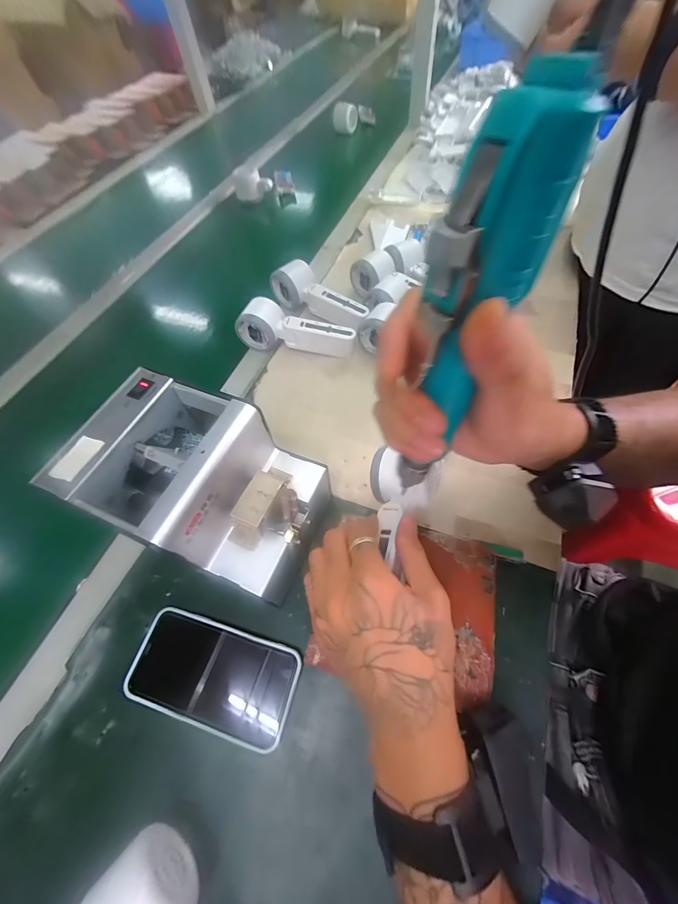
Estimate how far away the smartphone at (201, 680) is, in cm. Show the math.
Opposite edges: (137, 651), (290, 708)
True size across the line of sight ≈ 14.2 cm
Size in pixels = √((290 - 137)² + (708 - 651)²) = 163 px
Focal length ≈ 330 px
Distance = focal length × true size / size in pixels = 330 × 14.2 / 163 = 28.7 cm
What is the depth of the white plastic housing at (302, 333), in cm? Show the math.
Opposite edges: (239, 315), (348, 356)
True size across the line of sight ≈ 16.6 cm
Size in pixels = √((348 - 239)² + (356 - 315)²) = 116 px
Distance = focal length × true size / size in pixels = 330 × 16.6 / 116 = 47.2 cm
